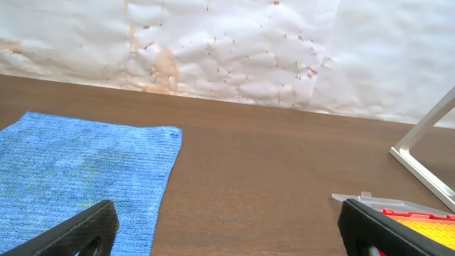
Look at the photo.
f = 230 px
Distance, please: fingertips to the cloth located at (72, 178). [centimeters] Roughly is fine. 30 cm
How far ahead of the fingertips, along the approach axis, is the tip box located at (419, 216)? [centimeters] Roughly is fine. 14 cm
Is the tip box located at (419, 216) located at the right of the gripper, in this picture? Yes
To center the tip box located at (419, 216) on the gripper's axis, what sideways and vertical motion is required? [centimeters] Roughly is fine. Right by 22 cm, then down by 14 cm
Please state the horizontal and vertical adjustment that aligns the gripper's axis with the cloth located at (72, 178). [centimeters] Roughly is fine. Left by 22 cm, then down by 12 cm
